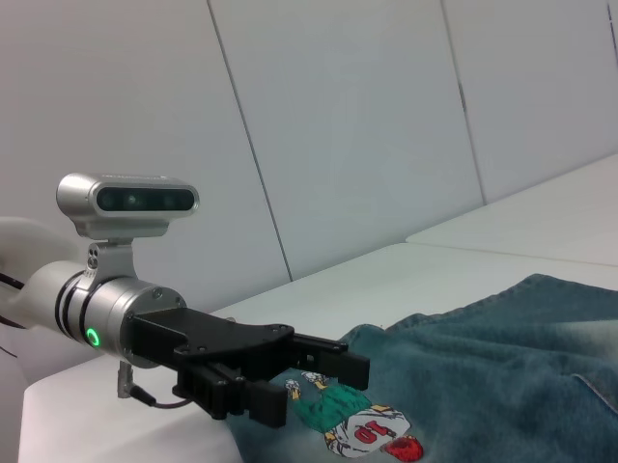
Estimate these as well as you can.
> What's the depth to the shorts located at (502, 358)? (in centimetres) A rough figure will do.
About 39cm.
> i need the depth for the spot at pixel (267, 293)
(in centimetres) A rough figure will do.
87cm from the camera.
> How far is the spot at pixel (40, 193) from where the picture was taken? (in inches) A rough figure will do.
Its depth is about 31in.
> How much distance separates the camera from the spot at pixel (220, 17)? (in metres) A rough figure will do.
About 0.85m.
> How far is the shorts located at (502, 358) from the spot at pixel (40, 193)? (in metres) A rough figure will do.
They're about 0.65m apart.
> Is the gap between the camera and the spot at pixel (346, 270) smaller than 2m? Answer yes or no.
Yes
